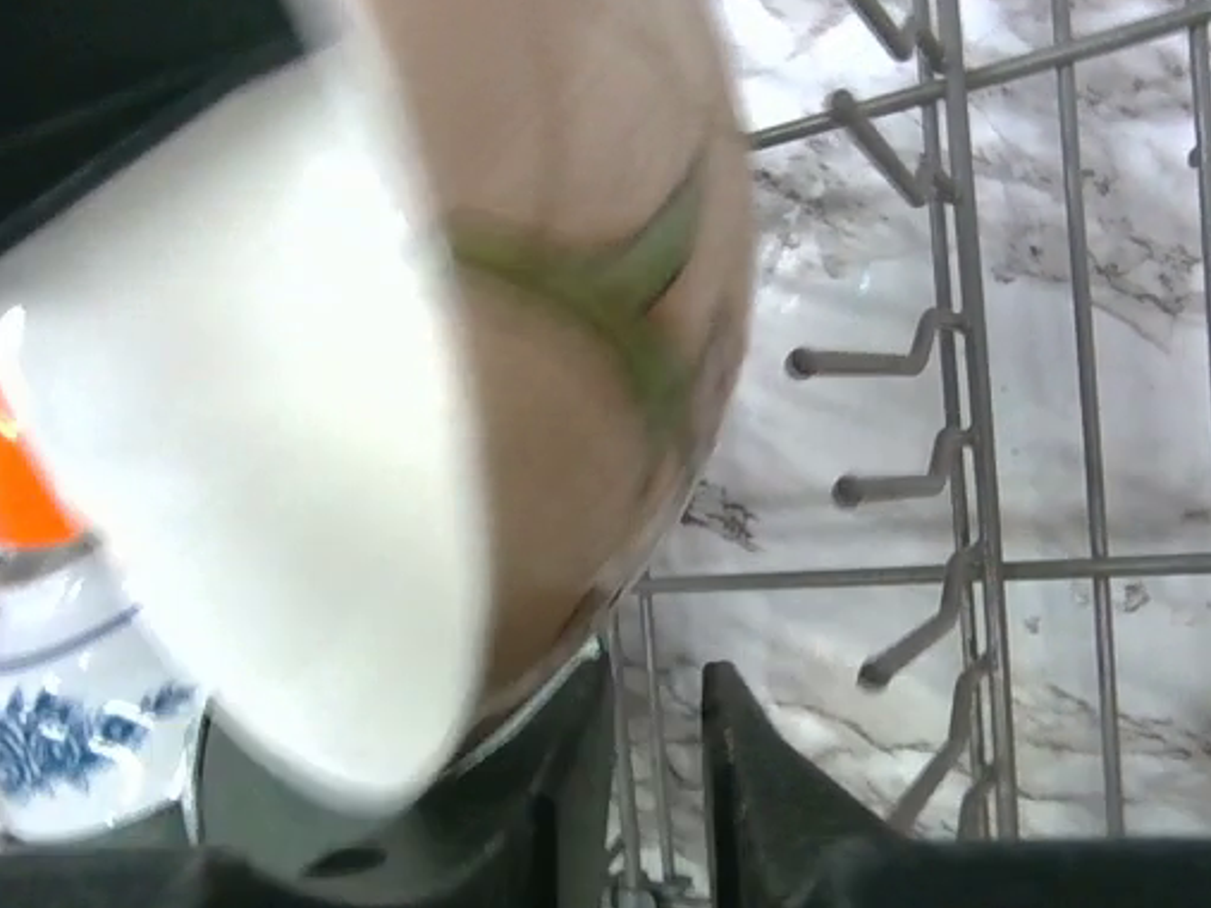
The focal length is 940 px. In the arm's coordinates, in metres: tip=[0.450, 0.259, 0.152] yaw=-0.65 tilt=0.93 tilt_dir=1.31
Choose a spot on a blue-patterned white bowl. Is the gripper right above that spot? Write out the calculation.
Blue-patterned white bowl: at (82, 720)
Where the gripper would land: (887, 608)
Offset right in the image ≈ -0.173 m
Offset up in the image ≈ -0.022 m
Image right, in the arm's axes = (cos(yaw), sin(yaw)) = (cos(-0.65), sin(-0.65)) = (0.796, -0.605)
Image up, in the arm's axes = (-sin(yaw), cos(yaw)) = (0.605, 0.796)
Move = offset right × image right + offset up × image up = -0.173 × (0.796, -0.605) + (-0.022) × (0.605, 0.796) = (-0.151, 0.087) m
New position = tip + move = (0.450, 0.259) + (-0.151, 0.087) = (0.299, 0.346) m
Length of the move = √((-0.151)² + 0.087²) = 0.174 m
Lined up (within 0.02 m)? 0.174 ≥ 0.02, so no
